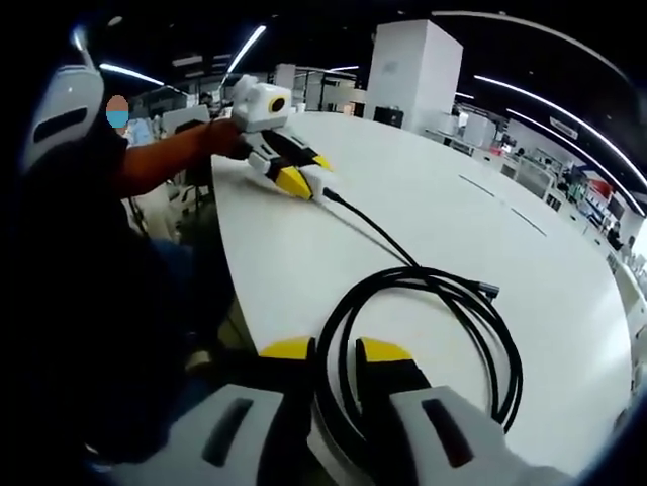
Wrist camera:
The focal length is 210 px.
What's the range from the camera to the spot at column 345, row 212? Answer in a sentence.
The spot at column 345, row 212 lies at roughly 9.9 inches from the camera.
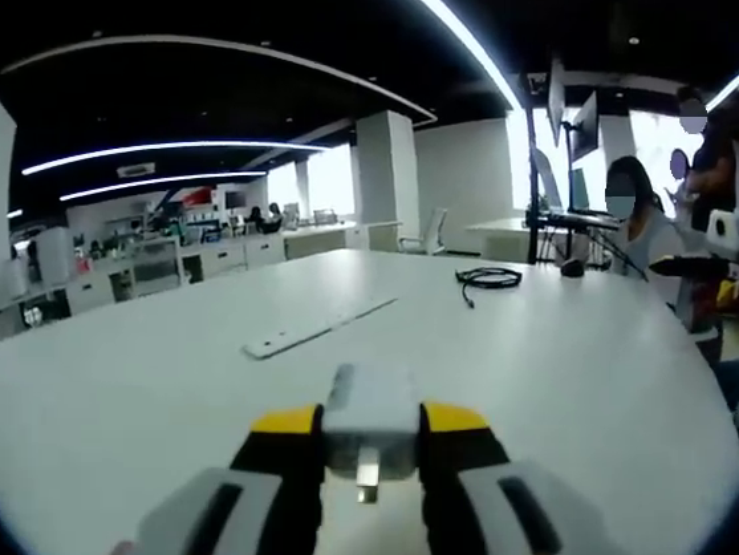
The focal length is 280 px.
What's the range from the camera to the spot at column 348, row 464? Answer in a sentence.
The spot at column 348, row 464 lies at roughly 3.4 inches from the camera.
